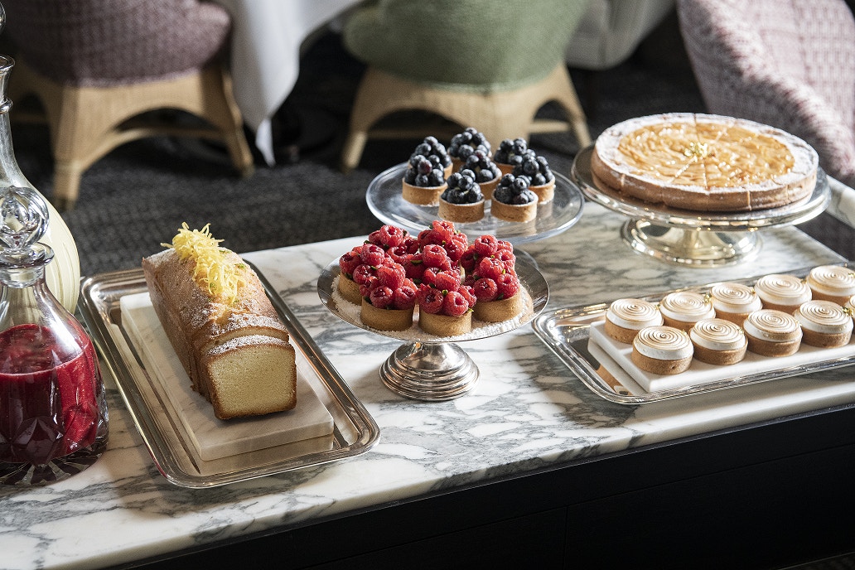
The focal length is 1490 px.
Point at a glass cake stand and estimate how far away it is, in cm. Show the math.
Position in the image: (693, 225)
Endpoints: (572, 180), (817, 215)
Apparent size = √((817 − 572)² + (215 − 180)²) = 247 px
True size ≈ 31.9 cm
Distance from the camera = focal length × true size / apparent size = 1490 × 31.9 / 247 = 192.4 cm
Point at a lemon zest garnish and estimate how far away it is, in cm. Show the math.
Position in the image: (209, 263)
Endpoints: (180, 229), (237, 297)
Apparent size = √((237 − 180)² + (297 − 229)²) = 89 px
True size ≈ 9.5 cm
Distance from the camera = focal length × true size / apparent size = 1490 × 9.5 / 89 = 159.0 cm
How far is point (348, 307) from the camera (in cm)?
158.7
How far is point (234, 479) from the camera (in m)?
1.465
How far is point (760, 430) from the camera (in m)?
1.616
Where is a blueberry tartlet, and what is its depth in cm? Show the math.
Position in the image: (461, 198)
Endpoints: (459, 221), (465, 168)
Apparent size = √((465 − 459)² + (221 − 168)²) = 53 px
True size ≈ 6.6 cm
Distance from the camera = focal length × true size / apparent size = 1490 × 6.6 / 53 = 185.5 cm
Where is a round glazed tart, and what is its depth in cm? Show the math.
Position in the image: (705, 162)
Endpoints: (592, 154), (817, 169)
Apparent size = √((817 − 592)² + (169 − 154)²) = 225 px
True size ≈ 29.6 cm
Distance from the camera = focal length × true size / apparent size = 1490 × 29.6 / 225 = 196.0 cm
